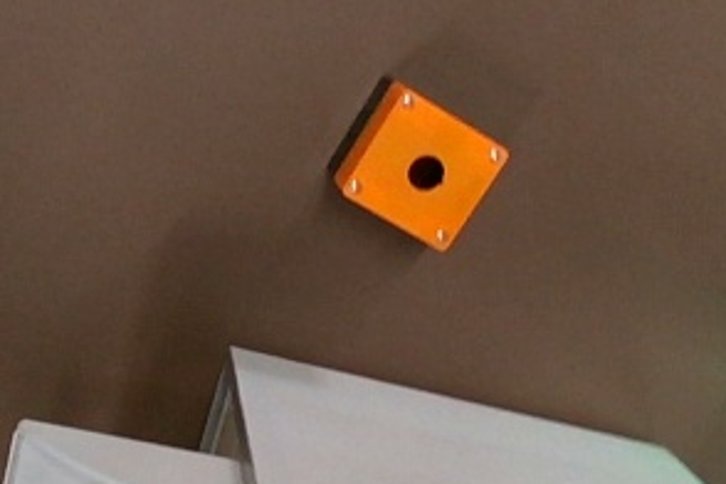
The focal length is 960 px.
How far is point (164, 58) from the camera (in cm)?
59.7
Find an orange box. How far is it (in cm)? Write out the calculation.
Location: (416, 166)
Edge pixels: (359, 130), (478, 206)
Size in the image = sqrt((478 - 359)**2 + (206 - 130)**2) = 141 px
Actual size ~ 8.7 cm
Depth = focal length * actual size / size in the image = 960 * 8.7 / 141 = 59.2 cm
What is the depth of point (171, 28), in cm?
59.1
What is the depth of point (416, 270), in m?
0.673
